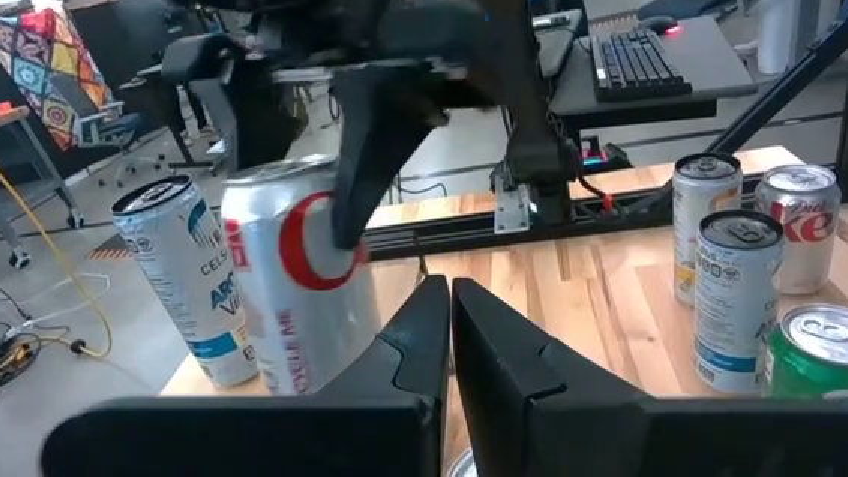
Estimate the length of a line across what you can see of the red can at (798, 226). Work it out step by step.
True span ≈ 12.8 cm
Edges: (798, 165), (798, 293)
Apparent span = 293 - 165 = 128 px
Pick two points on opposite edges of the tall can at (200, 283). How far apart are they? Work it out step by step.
True span ≈ 15.8 cm
Edges: (144, 185), (253, 375)
Apparent span = √((253 - 144)² + (375 - 185)²) = 219 px
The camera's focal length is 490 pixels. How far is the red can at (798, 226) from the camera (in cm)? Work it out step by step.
Depth = focal length × true span / apparent span = 490 × 12.8 / 128 = 49.0 cm
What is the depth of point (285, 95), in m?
0.281
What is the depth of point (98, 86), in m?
4.734
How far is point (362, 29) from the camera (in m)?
0.223
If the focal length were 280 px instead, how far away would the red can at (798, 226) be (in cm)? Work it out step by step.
Depth = focal length × true span / apparent span = 280 × 12.8 / 128 = 28.0 cm
